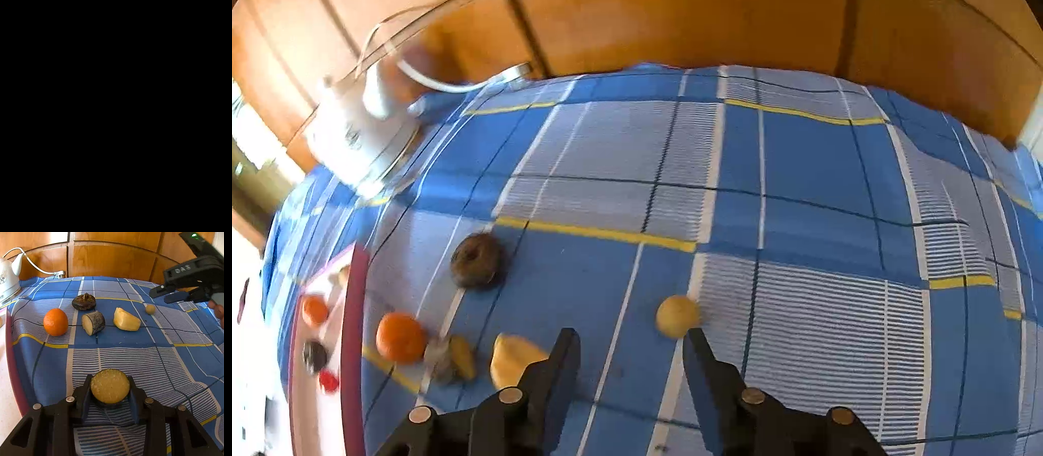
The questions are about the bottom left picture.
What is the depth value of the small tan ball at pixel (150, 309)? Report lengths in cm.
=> It's roughly 23.4cm from the lens.
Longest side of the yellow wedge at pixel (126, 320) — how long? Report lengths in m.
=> Maybe 0.048m.
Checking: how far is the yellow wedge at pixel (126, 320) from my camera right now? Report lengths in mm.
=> The camera is 175mm from the yellow wedge at pixel (126, 320).
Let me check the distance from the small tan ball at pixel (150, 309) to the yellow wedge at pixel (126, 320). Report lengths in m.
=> approx 0.101m
